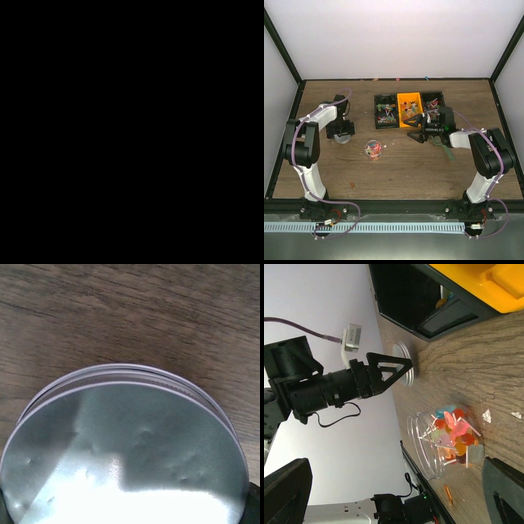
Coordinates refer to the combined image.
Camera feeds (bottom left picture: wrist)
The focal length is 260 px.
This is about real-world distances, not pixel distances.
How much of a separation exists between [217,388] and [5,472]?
8.0cm

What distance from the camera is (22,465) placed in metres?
0.08

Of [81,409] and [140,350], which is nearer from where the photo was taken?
[81,409]

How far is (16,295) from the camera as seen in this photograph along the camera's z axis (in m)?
0.09

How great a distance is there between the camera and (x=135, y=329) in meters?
0.09

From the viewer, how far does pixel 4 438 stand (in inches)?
4.26

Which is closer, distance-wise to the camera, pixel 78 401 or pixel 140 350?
pixel 78 401

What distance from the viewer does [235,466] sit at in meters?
0.08

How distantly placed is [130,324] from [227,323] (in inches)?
1.33

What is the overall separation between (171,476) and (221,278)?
6.5 centimetres

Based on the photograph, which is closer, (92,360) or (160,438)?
(160,438)

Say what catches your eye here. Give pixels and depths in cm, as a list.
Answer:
- lid (125, 441): 7.5 cm
- table (105, 303): 9.0 cm

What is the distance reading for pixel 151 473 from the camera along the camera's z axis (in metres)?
0.08

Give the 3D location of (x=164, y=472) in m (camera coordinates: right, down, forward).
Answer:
(0.010, 0.024, 0.078)

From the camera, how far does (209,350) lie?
9.4cm

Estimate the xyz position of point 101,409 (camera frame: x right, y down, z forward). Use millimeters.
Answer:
(-8, 4, 73)

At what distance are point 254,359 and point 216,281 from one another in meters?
0.03

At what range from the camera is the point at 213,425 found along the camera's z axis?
7.4cm
